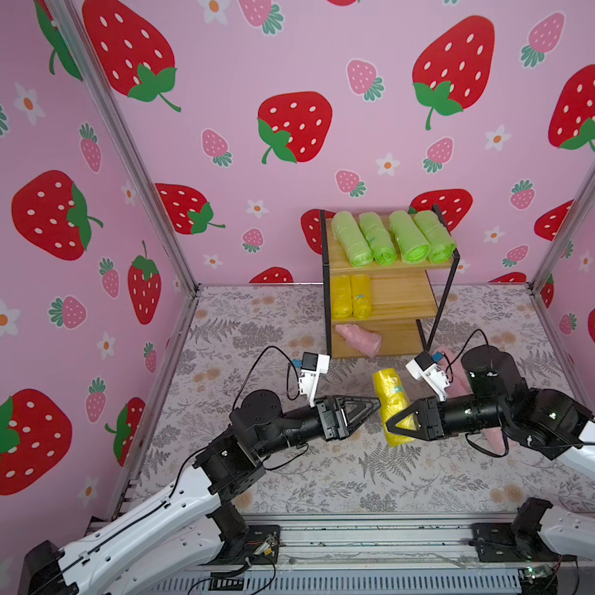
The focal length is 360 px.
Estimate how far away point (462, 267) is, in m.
1.226
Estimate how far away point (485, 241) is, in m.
1.139
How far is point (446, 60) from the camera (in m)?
0.779
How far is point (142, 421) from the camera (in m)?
0.974
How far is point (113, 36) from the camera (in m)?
0.740
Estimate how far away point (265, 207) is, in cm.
105.1
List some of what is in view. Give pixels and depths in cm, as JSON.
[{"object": "green roll", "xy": [440, 244], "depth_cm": 77.5}, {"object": "green roll", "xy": [415, 248], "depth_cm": 78.3}]
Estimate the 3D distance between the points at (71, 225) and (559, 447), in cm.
93.7
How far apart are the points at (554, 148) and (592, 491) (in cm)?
82.7
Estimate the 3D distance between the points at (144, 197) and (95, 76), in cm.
27.9
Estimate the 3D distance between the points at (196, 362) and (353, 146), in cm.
73.4
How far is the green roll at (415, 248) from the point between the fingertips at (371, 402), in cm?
35.1
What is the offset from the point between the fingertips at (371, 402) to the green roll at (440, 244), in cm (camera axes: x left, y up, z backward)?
-15.8, 30.6, -14.2
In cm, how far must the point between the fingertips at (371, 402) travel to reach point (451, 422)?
13.8
